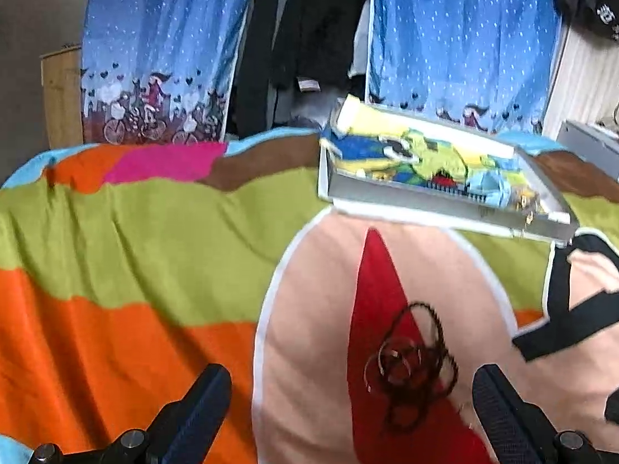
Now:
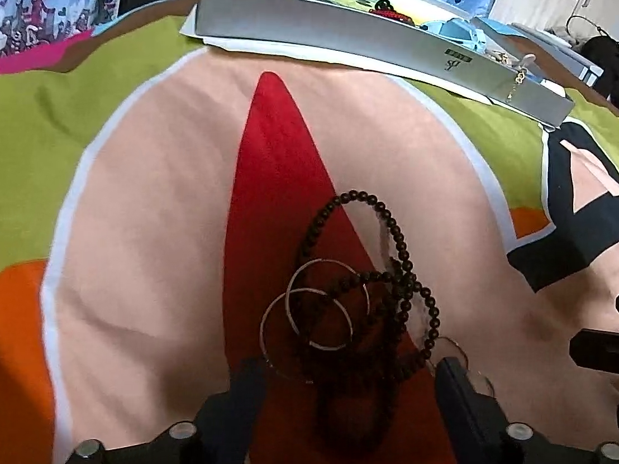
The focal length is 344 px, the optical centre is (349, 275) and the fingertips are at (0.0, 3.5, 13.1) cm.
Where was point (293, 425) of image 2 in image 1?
[375, 415]
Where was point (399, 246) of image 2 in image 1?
[439, 333]
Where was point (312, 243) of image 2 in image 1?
[393, 328]
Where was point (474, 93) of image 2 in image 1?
[500, 230]
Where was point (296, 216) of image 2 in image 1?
[386, 314]
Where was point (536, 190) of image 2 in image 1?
[537, 296]
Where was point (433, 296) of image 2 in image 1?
[455, 361]
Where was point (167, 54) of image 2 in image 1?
[309, 207]
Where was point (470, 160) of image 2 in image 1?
[489, 282]
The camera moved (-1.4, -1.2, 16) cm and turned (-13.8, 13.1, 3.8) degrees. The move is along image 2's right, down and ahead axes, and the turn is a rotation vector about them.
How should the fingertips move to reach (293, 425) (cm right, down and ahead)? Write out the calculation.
Match in image 1: (375, 415)
Lens distortion: large, but it has little effect on this depth
With the camera's turn undone = (375, 415) rotated by (13.8, -13.1, -3.8) degrees = (303, 326)
Disparity in y = 326 - 425 = -99 px
Pixels from centre = 326 - 275 = 51 px
Depth = (focal length × move down - pixels from centre × move ahead) / disparity = (344 × (-1.2) - 51 × 16) / (-99) = (-412.8 - 816) / (-99) = -1228.8 / (-99) = 12.4 cm
Right of the camera ≈ -2.2 cm
Down from the camera ≈ 5.9 cm
Offset = (right, down, depth) - fingertips = (-2.2, 5.9, 12.4) - (0.0, 3.5, 13.1) = (-2.2, 2.4, -0.7) cm
Between the fingers? no
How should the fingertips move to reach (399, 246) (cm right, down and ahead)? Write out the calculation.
Match in image 1: (439, 333)
Lens distortion: too large to triangulate
Depth by eye ≈ 18.1 cm
Right of the camera = (x - centre x) × depth / focal length = (399 - 349) × 18.1 / 344 = 2.6 cm
Down from the camera = (y - centre y) × depth / focal length = (246 - 275) × 18.1 / 344 = -1.5 cm
Offset = (right, down, depth) - fingertips = (2.6, -1.5, 18.1) - (0.0, 3.5, 13.1) = (2.6, -5.0, 5.0) cm
Between the fingers? no
